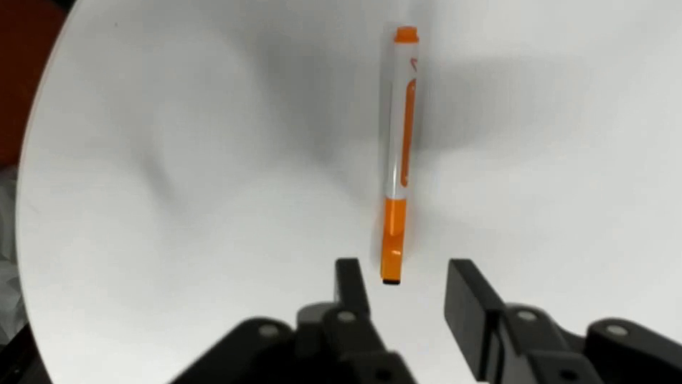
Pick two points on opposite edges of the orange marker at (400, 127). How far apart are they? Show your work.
Physical size ≈ 12.0 cm
Endpoints: (391, 284), (407, 27)
Size in pixels = √((407 − 391)² + (284 − 27)²) = 257 px
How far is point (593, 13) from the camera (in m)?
0.216
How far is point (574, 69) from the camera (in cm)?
22.7
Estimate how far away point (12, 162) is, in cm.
115.9
